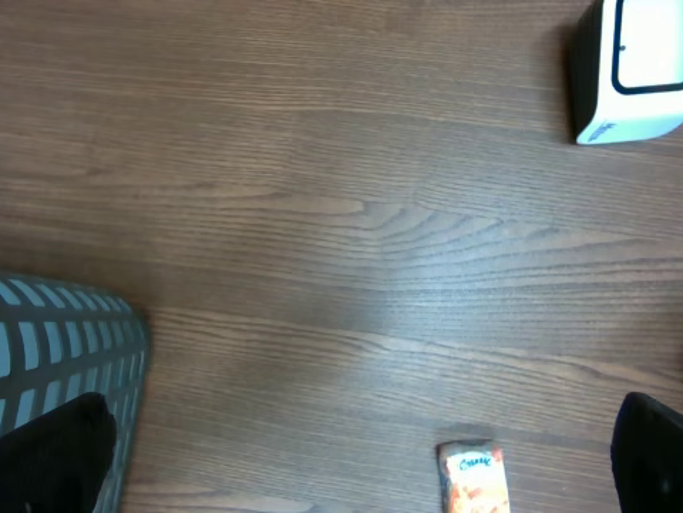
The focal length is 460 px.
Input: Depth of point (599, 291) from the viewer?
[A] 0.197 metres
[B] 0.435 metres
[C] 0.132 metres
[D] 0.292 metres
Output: B
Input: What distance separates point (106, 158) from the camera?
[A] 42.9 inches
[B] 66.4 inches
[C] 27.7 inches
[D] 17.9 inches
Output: D
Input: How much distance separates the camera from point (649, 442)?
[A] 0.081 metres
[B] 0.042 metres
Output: A
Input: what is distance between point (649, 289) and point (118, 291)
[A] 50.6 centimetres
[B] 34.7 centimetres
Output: A
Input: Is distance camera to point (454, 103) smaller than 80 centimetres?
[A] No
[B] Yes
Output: B
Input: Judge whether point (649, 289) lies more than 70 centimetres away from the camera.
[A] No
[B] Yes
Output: A
